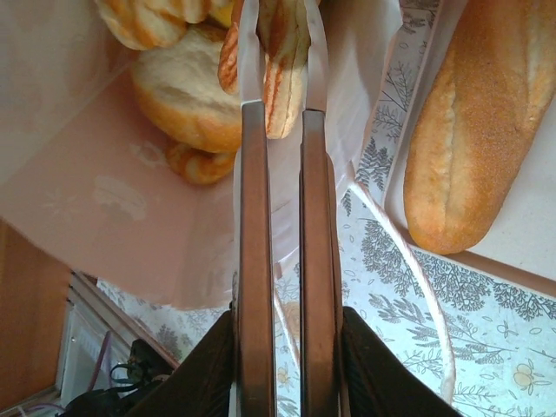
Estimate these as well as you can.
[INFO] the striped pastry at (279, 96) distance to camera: 14.3 cm
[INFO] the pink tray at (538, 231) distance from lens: 23.0 cm
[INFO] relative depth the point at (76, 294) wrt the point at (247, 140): 52.4 cm
